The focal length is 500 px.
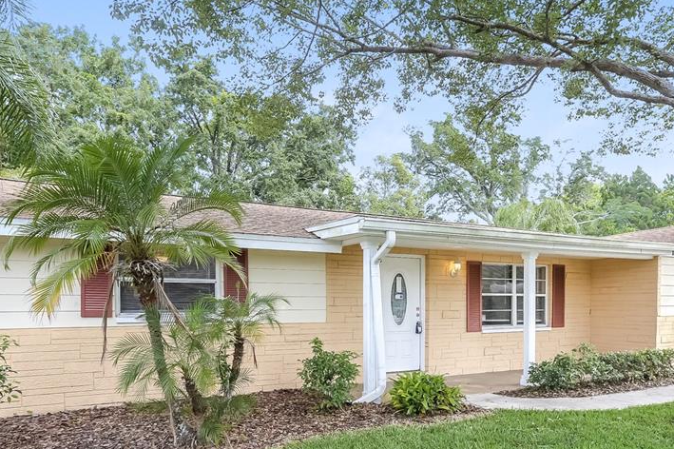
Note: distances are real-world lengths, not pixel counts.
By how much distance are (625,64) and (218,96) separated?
15123mm

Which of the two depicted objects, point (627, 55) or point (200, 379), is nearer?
point (200, 379)

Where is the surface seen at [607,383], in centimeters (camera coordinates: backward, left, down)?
(-806, -460, 270)

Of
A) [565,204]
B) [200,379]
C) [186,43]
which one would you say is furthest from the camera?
[565,204]

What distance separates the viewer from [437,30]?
26.0 feet

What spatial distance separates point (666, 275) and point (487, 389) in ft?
16.0

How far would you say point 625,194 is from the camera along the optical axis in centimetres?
3493

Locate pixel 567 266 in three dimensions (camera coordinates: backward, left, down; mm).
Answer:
(-10517, -5018, 927)

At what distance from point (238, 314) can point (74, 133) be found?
530 inches

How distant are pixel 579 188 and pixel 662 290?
1785 cm

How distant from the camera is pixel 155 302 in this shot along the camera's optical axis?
4.87m

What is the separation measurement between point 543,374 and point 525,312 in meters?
1.11

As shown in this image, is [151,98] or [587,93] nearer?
[587,93]

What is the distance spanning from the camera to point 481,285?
955 cm

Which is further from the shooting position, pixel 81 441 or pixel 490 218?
pixel 490 218

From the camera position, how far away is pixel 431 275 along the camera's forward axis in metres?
9.12

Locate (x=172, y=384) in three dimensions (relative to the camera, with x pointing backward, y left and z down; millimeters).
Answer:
(-4620, 1514, 1489)

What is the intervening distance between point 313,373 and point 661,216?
1247 inches

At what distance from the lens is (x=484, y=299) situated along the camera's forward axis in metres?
9.68

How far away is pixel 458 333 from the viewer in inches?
366

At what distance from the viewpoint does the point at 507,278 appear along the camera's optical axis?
32.6 ft

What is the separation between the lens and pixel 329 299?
27.2 ft

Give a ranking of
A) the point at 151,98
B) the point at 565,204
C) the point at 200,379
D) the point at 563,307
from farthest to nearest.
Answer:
the point at 565,204 → the point at 151,98 → the point at 563,307 → the point at 200,379
